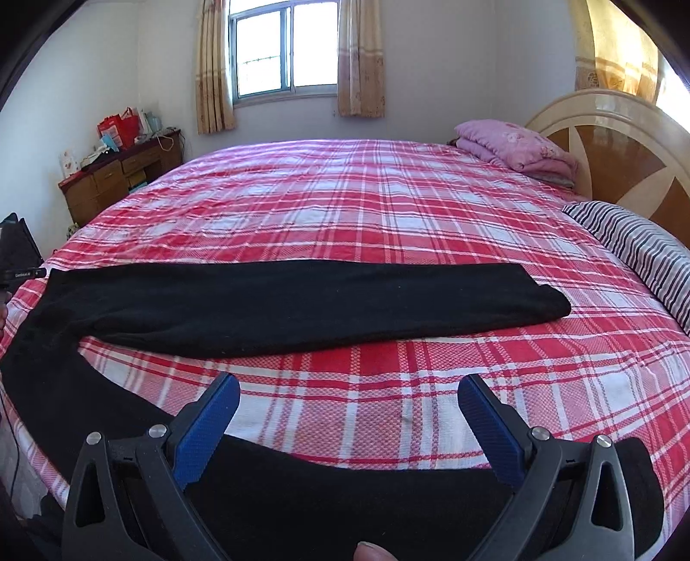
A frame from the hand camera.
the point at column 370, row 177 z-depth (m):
0.61
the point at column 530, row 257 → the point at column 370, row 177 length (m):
0.42
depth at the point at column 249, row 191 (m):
0.56
